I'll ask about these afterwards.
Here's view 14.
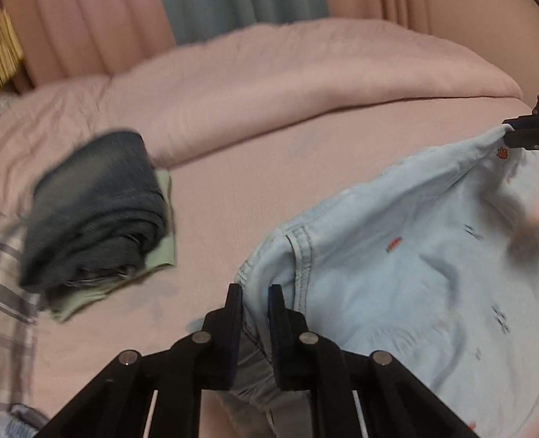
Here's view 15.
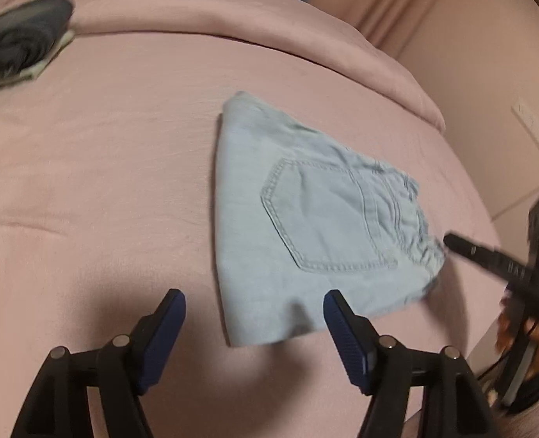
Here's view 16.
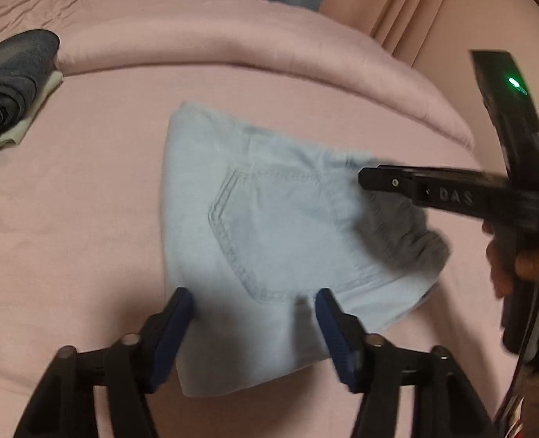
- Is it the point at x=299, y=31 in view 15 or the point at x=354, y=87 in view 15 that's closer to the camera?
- the point at x=299, y=31 in view 15
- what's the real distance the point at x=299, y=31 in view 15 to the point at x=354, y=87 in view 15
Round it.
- 6 inches
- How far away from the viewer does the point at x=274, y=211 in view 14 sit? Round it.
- 9 inches
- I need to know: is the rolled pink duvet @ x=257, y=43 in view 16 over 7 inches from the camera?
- yes
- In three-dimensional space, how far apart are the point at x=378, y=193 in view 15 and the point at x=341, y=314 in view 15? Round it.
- 7 inches
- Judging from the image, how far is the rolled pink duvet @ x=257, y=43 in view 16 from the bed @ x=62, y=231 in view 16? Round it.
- 14 inches
